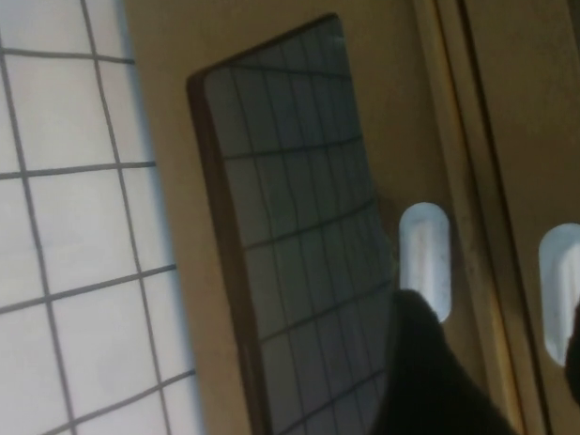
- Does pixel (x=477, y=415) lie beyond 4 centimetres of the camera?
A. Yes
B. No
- A. Yes
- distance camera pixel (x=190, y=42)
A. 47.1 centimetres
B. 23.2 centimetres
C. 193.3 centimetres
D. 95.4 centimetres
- B. 23.2 centimetres
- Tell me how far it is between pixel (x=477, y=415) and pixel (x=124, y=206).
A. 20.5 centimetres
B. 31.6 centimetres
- A. 20.5 centimetres
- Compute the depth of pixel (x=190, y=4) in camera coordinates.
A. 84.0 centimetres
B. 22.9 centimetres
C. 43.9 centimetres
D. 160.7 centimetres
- B. 22.9 centimetres
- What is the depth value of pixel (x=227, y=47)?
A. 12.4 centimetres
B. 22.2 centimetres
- B. 22.2 centimetres
